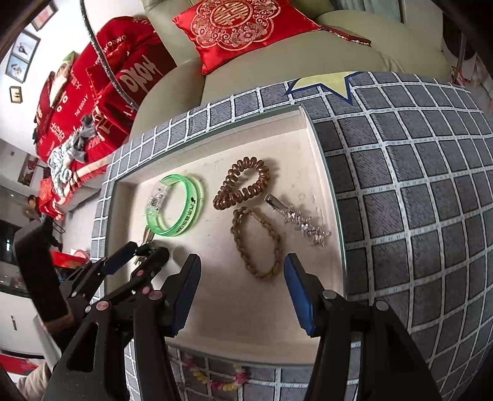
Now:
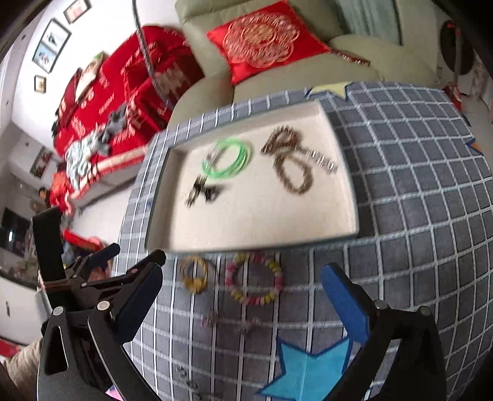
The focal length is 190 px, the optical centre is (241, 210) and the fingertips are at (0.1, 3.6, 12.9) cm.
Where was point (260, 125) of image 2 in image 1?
[218, 150]
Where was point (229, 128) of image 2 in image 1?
[178, 154]
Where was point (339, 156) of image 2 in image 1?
[334, 217]
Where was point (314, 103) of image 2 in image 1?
[298, 111]
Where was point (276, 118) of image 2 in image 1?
[240, 138]
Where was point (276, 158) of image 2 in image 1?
[237, 213]
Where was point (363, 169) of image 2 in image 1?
[372, 237]
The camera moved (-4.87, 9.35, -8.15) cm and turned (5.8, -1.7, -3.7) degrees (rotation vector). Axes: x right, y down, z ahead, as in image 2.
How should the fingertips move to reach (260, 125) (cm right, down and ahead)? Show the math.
In image 1: (218, 150)
Lens distortion: too large to triangulate
Depth by eye ≈ 29.5 cm
Right of the camera ≈ 3.2 cm
Down from the camera ≈ -14.2 cm
Offset = (right, down, depth) − fingertips = (3.2, -14.2, 29.5) − (0.1, 3.6, 12.9) = (3.1, -17.8, 16.6) cm
Between the fingers? no
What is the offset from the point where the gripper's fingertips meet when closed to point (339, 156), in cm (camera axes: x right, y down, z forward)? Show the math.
In image 1: (334, 217)
Lens distortion: too large to triangulate
Depth by eye ≈ 20.5 cm
Right of the camera ≈ 12.0 cm
Down from the camera ≈ -6.6 cm
Offset = (right, down, depth) − fingertips = (12.0, -6.6, 20.5) − (0.1, 3.6, 12.9) = (11.9, -10.2, 7.6) cm
Between the fingers? no
